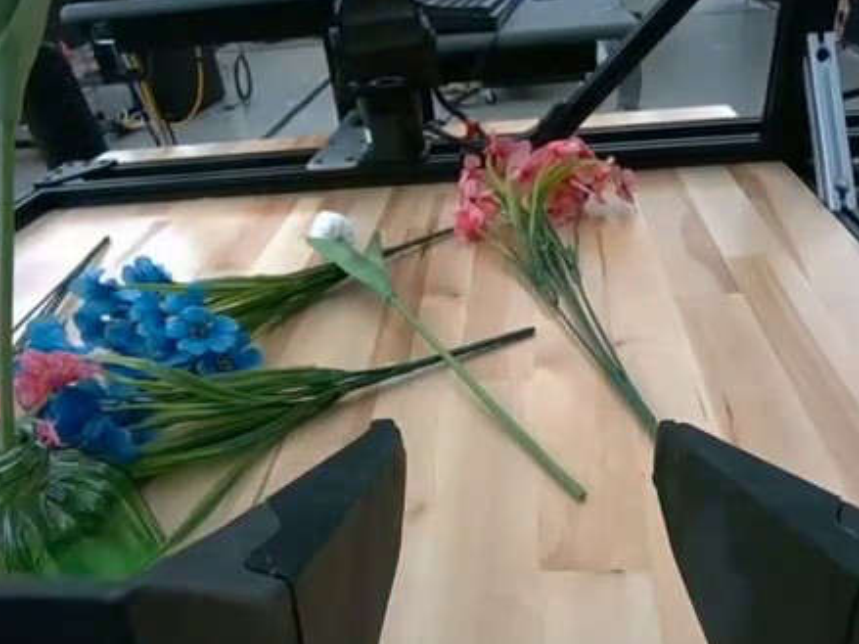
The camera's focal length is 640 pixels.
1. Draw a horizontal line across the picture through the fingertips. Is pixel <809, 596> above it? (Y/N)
N
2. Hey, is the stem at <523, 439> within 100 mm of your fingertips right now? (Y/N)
N
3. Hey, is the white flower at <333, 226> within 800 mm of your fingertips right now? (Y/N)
Y
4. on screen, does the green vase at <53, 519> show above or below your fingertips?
below
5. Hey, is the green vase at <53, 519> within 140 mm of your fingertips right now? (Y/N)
N
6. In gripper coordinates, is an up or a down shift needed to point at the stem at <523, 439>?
down
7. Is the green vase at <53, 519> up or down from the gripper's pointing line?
down
